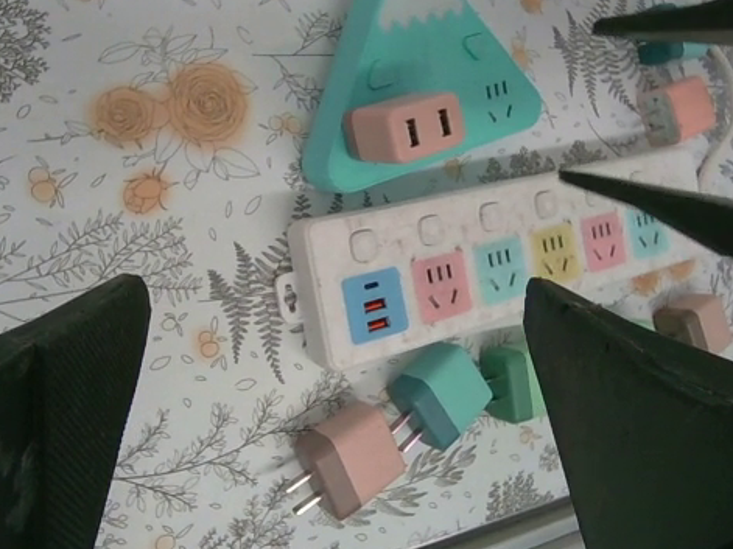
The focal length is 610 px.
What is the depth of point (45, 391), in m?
0.10
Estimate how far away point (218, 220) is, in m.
0.31
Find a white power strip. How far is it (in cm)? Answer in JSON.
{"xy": [394, 279], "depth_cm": 32.0}
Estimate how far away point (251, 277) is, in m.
0.32
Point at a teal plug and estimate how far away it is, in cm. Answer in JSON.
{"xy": [439, 392], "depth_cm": 33.0}
